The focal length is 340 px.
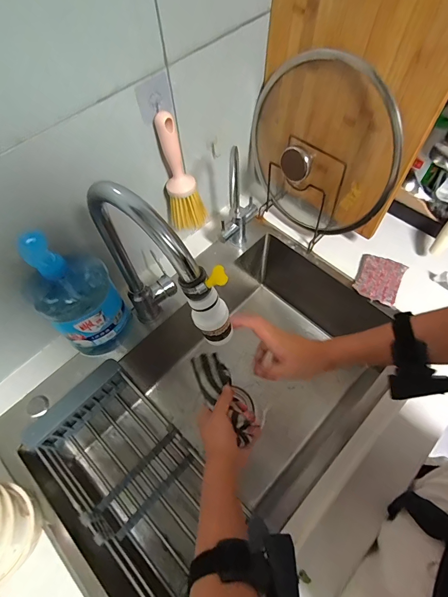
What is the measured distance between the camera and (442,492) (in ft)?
1.207

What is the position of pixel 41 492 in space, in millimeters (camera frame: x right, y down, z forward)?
(-283, 303, 524)

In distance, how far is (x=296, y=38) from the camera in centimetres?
54.2

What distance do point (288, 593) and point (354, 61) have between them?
0.662m

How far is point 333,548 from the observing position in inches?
19.70

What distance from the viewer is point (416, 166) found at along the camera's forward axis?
0.750 meters

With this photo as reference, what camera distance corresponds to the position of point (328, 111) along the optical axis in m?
0.578

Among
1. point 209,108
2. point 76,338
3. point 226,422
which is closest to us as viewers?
point 226,422

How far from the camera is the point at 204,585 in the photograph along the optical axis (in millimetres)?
281

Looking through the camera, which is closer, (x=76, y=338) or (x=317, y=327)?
(x=76, y=338)

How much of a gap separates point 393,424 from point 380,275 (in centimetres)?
27.9

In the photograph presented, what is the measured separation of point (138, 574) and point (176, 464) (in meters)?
0.159

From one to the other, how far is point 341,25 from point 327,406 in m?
0.821

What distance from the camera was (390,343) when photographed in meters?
0.414

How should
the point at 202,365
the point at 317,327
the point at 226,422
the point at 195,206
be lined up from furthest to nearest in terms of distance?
the point at 317,327 → the point at 195,206 → the point at 202,365 → the point at 226,422

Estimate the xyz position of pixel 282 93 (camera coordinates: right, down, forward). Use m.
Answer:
(0.107, -0.377, 0.617)

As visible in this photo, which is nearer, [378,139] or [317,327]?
[378,139]

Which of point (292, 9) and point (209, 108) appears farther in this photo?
point (209, 108)

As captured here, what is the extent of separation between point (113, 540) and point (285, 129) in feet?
2.552

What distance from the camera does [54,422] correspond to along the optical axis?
1.898 ft

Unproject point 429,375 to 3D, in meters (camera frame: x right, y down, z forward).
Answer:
(0.252, 0.095, 0.413)

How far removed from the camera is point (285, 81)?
60.1 cm

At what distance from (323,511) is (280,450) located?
38.5 cm
